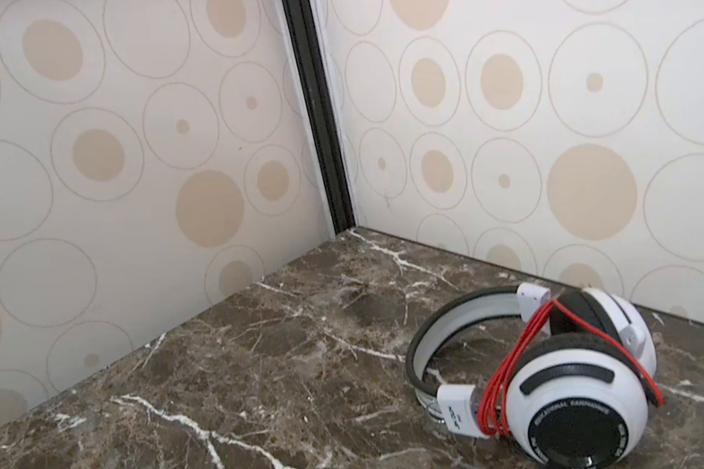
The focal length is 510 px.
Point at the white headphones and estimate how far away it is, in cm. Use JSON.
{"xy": [585, 393], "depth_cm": 33.9}
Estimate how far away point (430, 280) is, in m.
0.665
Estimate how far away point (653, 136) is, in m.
0.503
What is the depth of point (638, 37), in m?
0.472
